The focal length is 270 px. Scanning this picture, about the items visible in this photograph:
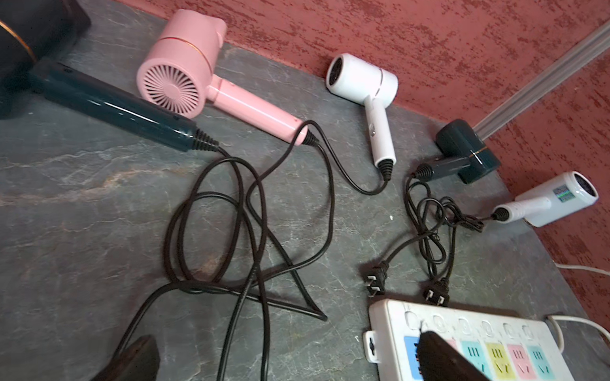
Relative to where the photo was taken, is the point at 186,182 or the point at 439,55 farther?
the point at 439,55

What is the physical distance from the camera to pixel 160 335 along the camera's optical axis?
19.1 centimetres

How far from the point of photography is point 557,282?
1.816 ft

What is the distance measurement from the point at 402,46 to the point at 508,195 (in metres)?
0.419

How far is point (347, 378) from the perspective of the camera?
0.246 metres

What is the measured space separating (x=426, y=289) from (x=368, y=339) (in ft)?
0.402

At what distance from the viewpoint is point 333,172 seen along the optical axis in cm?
39.0

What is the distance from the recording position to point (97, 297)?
0.598ft

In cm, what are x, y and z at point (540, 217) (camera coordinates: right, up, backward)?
(50.7, -5.5, -61.2)

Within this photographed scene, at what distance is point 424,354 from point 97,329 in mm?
206

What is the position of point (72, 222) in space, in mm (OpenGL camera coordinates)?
(-184, -24, -197)

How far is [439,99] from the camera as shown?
673 millimetres

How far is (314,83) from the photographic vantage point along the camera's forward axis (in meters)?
0.493

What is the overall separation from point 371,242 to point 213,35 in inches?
12.30

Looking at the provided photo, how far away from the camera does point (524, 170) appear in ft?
2.350

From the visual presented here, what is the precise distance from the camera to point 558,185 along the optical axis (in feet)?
1.907

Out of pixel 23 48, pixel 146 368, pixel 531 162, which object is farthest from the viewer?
pixel 531 162

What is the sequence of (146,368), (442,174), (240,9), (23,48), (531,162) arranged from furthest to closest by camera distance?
(531,162)
(442,174)
(240,9)
(23,48)
(146,368)

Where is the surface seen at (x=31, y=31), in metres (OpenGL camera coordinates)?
(-0.226, 0.122, -0.205)

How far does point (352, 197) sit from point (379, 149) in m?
0.105

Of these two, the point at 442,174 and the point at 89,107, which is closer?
the point at 89,107

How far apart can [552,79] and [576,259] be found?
0.390m

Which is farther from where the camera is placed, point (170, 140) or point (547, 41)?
point (547, 41)
